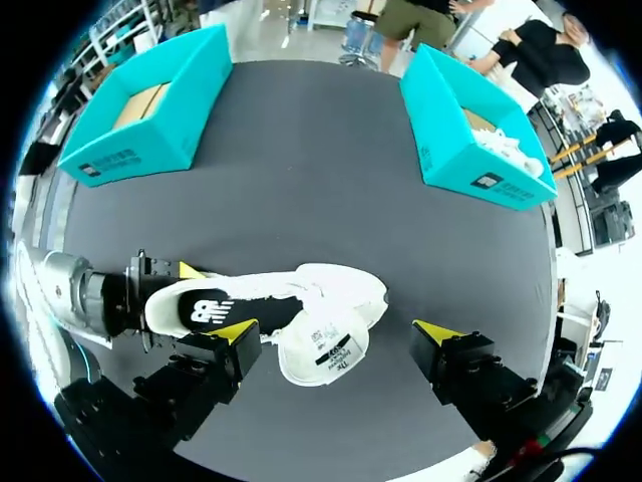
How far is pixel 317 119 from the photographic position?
328mm

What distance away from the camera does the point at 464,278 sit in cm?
33.6

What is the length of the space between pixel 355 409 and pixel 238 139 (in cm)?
48.7

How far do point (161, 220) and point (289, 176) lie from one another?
22.9 centimetres

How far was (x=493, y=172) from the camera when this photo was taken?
0.27 metres

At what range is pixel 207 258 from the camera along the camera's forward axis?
26.3 cm

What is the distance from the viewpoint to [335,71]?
1.188 ft

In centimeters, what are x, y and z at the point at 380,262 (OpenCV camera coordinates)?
(6.5, 2.3, 30.9)

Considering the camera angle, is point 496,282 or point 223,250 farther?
point 496,282

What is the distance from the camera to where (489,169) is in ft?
0.87

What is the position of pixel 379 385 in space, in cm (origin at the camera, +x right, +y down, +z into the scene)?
(6.8, 21.9, 27.9)

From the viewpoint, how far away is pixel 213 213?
0.27 metres

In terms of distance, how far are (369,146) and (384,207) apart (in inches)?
4.60

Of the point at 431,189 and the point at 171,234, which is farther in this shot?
the point at 431,189

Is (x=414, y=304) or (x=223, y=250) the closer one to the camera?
(x=223, y=250)

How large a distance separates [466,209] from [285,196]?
343mm

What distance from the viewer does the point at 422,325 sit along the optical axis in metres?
0.09

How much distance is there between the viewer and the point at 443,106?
0.26m

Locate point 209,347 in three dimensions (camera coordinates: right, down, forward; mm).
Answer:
(-48, 38, 62)

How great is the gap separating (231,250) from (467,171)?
389mm

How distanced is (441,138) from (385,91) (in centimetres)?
20.9
